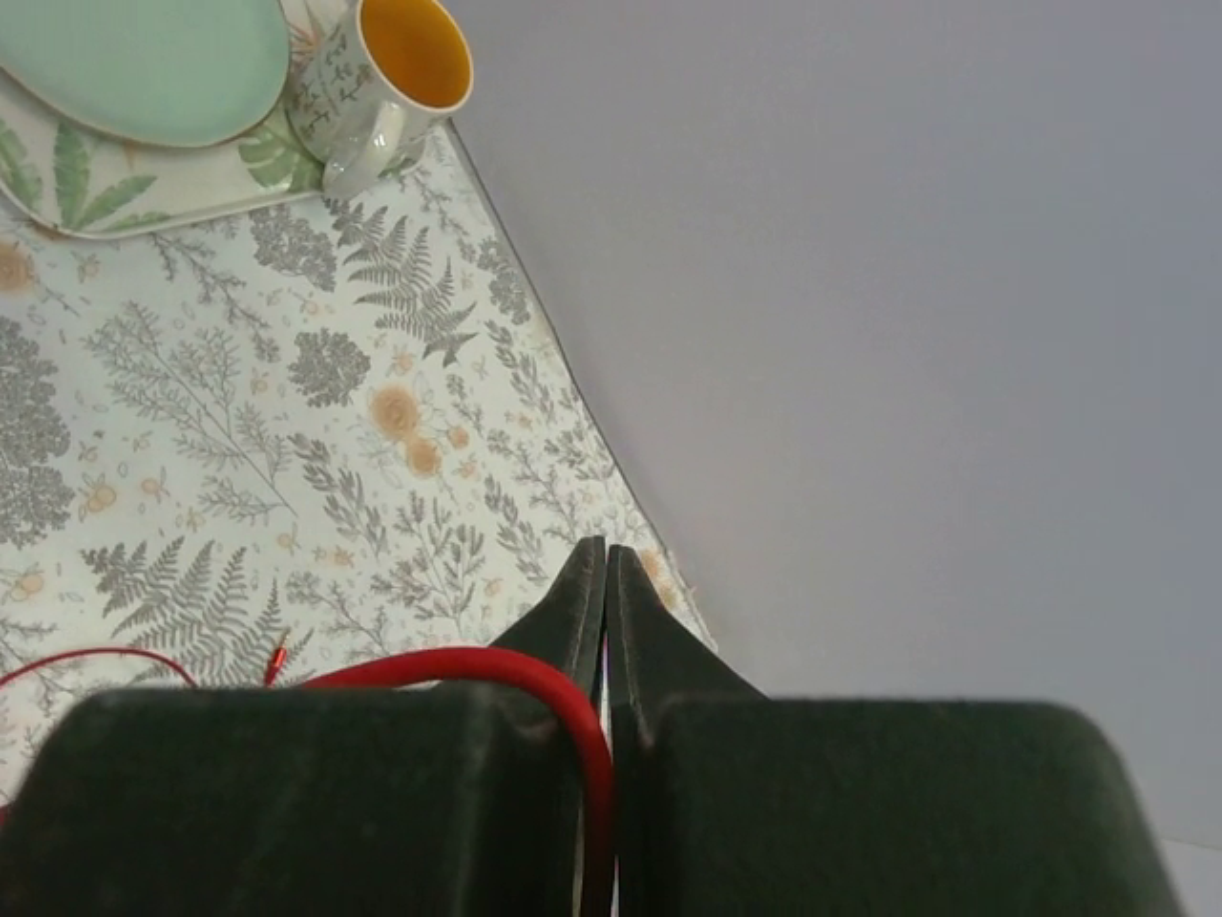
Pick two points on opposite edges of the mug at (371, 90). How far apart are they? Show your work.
Real size ≈ 8.4 cm
Edge pixels: (319, 49), (423, 132)
Size in the image = sqrt((423 - 319)^2 + (132 - 49)^2) = 133 px
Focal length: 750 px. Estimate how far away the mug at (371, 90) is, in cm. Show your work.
Depth = focal length * real size / size in the image = 750 * 8.4 / 133 = 47.4 cm
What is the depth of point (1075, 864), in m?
0.029
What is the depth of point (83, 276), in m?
0.451
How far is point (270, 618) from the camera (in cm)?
49.6
